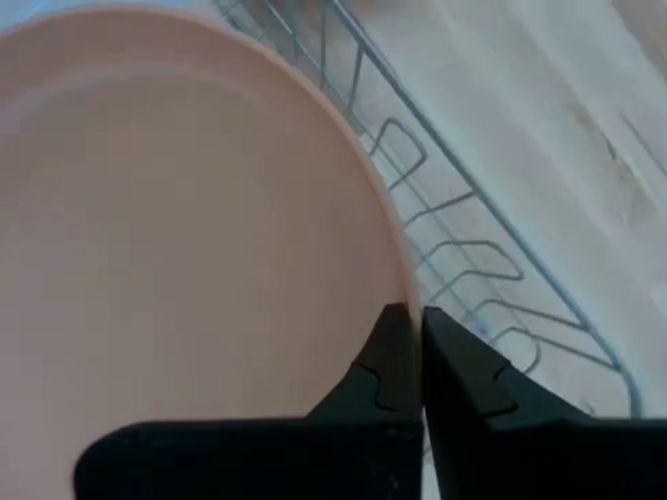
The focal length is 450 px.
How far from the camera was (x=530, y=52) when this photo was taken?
312mm

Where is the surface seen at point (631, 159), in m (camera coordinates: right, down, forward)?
(0.223, -0.068, 0.313)

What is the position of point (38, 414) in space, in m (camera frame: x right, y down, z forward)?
(-0.097, 0.054, 0.158)

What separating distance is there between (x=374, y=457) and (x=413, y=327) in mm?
58

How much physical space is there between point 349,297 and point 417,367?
0.052 meters

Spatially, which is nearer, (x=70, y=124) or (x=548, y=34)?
(x=70, y=124)

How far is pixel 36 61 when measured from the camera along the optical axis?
143mm

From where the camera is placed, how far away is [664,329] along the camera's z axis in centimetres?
32.4

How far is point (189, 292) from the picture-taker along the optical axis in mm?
144

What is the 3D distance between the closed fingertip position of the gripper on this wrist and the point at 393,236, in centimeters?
2.5

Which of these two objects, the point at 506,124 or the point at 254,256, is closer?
the point at 254,256

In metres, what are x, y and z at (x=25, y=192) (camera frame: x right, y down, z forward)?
(-0.098, -0.018, 0.154)

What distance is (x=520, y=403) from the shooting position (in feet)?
0.195

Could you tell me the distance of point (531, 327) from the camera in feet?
1.099

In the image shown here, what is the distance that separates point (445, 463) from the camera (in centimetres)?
8.0

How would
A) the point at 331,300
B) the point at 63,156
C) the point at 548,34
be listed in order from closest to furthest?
the point at 331,300, the point at 63,156, the point at 548,34

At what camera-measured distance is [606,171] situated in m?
0.316

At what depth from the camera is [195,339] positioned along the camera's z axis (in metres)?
0.144

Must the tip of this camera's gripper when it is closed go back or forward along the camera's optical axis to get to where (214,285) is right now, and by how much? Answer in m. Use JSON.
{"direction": "forward", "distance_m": 0.034}

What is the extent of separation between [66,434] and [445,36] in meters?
0.317

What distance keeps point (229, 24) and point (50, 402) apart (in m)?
0.274

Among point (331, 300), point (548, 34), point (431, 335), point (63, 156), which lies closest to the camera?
point (431, 335)

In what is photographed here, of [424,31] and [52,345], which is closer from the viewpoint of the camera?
[52,345]

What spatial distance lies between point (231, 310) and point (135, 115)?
6.6 centimetres

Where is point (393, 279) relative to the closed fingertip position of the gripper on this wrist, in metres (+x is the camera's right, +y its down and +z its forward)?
(-0.006, -0.011, 0.010)

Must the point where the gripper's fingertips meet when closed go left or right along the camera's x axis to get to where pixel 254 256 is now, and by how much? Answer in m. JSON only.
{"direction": "left", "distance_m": 0.045}

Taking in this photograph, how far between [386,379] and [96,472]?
0.040m
